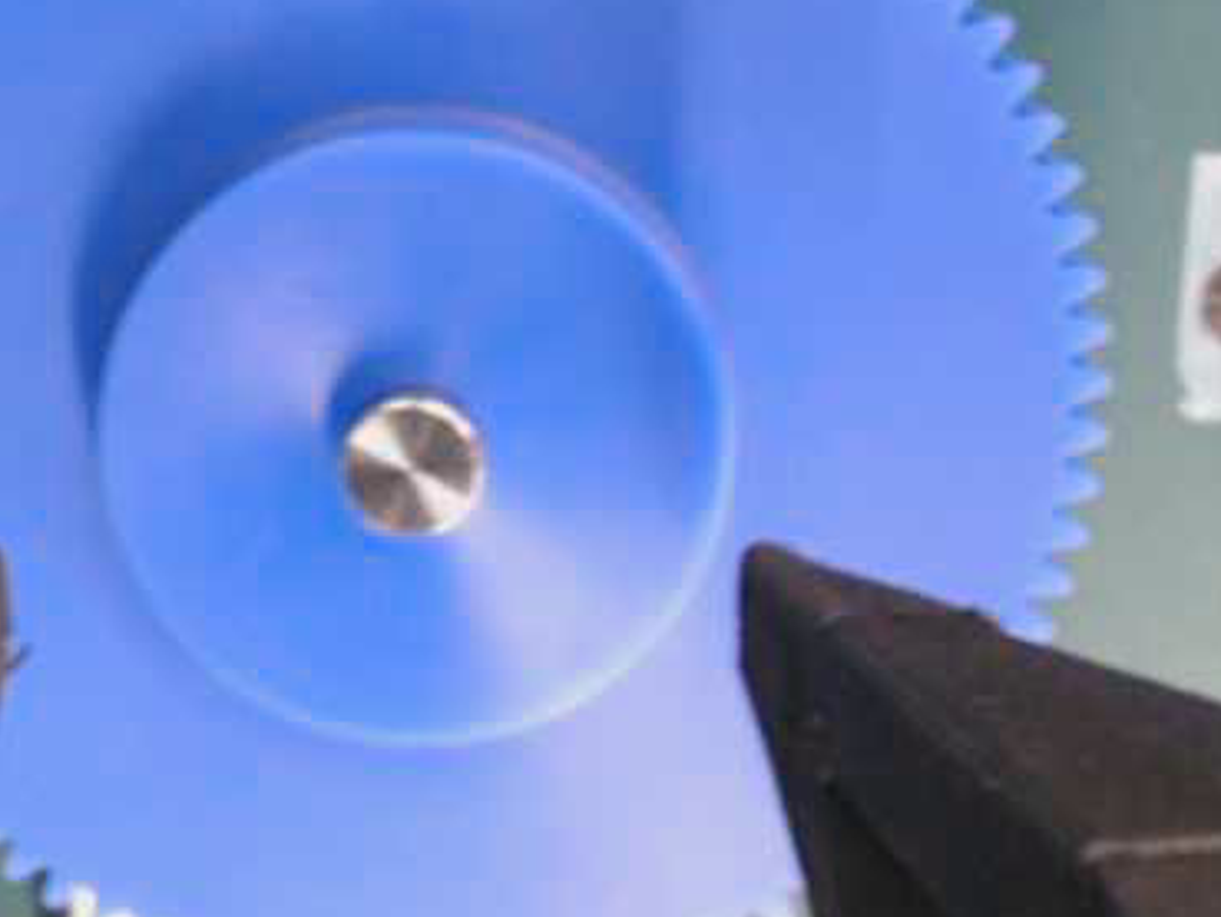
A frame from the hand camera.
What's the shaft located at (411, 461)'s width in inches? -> about 0.5 in
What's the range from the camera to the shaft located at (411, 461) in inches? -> about 6.9 in
